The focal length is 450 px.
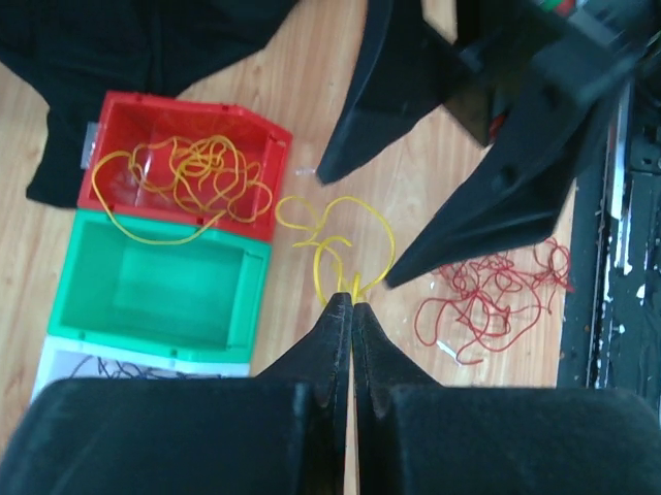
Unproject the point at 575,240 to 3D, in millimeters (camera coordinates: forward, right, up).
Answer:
(459, 261, 7)

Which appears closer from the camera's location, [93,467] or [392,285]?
[93,467]

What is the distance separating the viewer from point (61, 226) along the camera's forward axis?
1.709 feet

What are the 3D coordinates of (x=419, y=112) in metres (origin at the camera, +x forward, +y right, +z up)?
(0.235, 0.048, 0.072)

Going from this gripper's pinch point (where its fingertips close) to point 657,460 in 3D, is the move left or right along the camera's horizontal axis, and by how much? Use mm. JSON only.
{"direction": "right", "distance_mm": 16}

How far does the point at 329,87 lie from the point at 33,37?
28.7 cm

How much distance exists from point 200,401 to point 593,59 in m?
0.134

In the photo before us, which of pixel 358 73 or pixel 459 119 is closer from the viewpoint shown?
pixel 358 73

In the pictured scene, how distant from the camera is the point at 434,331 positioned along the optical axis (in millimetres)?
459

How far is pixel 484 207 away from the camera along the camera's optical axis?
6.47 inches

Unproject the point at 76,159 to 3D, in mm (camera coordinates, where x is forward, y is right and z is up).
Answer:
(522, -289, 101)

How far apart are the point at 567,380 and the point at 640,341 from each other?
83 mm

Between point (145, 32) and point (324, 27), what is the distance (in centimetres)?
19.7

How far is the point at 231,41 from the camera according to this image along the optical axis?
511 mm

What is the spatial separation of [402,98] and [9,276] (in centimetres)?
51.0

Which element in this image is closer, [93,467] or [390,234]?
[93,467]

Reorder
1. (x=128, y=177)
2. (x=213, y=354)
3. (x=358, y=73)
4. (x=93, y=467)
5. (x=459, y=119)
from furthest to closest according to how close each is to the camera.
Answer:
(x=128, y=177) → (x=213, y=354) → (x=459, y=119) → (x=358, y=73) → (x=93, y=467)

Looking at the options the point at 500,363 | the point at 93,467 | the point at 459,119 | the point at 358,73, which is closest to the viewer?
the point at 93,467

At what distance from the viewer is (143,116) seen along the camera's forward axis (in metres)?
0.470

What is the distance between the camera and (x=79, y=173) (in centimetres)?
52.1

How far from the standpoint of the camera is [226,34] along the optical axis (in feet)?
1.647

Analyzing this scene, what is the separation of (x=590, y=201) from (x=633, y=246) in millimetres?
64

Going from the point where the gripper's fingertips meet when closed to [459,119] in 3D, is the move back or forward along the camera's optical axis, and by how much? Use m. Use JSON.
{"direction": "forward", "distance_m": 0.083}

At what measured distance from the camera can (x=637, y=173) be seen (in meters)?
0.456

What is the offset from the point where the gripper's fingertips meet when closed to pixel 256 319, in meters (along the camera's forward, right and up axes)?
(0.300, -0.080, -0.052)

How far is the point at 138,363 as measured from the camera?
40.7 cm

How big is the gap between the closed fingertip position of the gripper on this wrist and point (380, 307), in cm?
32.6
